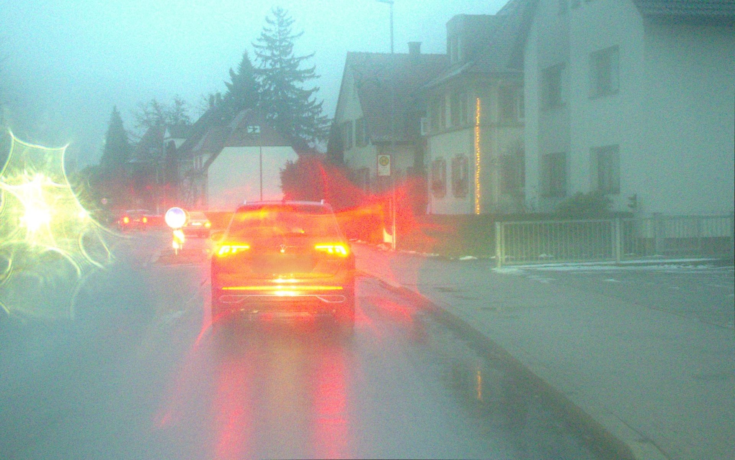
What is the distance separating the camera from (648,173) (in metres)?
35.6

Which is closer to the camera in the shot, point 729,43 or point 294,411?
point 294,411

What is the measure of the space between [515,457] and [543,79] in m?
37.1

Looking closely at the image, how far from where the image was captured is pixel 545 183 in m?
44.3

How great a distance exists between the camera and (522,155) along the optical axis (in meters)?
51.9

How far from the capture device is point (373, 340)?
1541 cm

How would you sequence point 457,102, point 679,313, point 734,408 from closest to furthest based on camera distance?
1. point 734,408
2. point 679,313
3. point 457,102

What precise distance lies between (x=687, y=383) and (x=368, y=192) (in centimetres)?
5823

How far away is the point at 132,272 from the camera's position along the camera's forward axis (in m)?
38.6

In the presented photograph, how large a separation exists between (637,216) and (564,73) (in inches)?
378

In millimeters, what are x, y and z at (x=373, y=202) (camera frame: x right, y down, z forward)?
(456, -1198, 68580)

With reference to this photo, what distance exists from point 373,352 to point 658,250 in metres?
22.4

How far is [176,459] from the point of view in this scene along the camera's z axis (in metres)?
8.02

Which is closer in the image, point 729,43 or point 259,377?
point 259,377

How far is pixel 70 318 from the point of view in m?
18.5

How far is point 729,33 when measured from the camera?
35.3 metres

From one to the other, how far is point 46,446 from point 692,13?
29.1 meters

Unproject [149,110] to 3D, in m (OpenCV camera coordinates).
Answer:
(-6.37, -3.35, 38.75)

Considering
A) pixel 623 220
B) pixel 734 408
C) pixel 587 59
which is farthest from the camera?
pixel 587 59

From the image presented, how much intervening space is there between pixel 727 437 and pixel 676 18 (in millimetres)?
27944

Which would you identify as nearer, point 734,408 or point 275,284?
point 734,408

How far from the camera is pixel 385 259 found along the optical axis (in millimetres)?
15473

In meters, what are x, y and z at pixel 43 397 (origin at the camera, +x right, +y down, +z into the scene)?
(-2.60, 1.38, 10.58)
